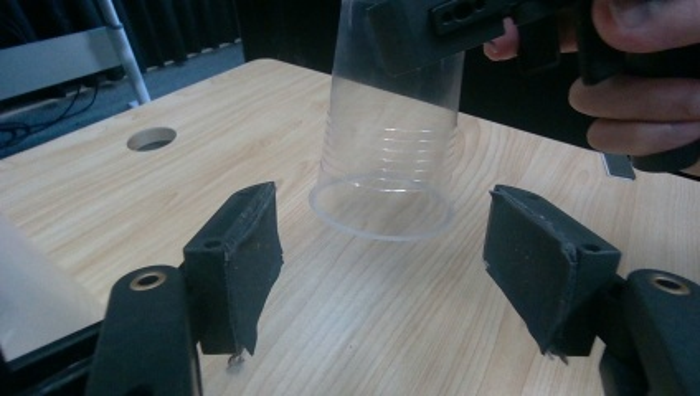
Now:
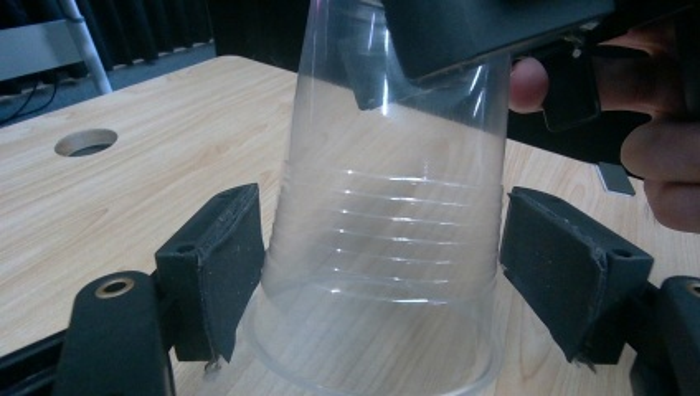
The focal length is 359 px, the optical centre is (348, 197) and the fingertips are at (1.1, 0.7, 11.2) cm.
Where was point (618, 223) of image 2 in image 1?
[616, 206]
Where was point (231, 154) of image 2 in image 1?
[274, 147]
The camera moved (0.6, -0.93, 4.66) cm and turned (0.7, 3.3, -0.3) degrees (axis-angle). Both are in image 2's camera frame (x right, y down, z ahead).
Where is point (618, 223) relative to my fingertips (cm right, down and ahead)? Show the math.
In image 1: (616, 206)
Lens distortion: small
Corrected for the turn = (616, 206) rotated by (-0.7, -3.3, 0.3) degrees = (585, 211)
Parallax in x = 585 - 618 = -33 px
Pixels from centre = 585 - 348 = 237 px
Depth = (focal length * move right - pixels from centre * move ahead) / parallax = (359 * 0.6 - 237 * 4.66) / (-33) = (215.4 - 1104.42) / (-33) = -889.02 / (-33) = 26.9 cm
Right of the camera: about 20.5 cm
Down from the camera: about 2.0 cm
Offset = (right, down, depth) - fingertips = (20.5, 2.0, 26.9) - (1.1, 0.7, 11.2) = (19.4, 1.3, 15.7) cm
Between the fingers? no
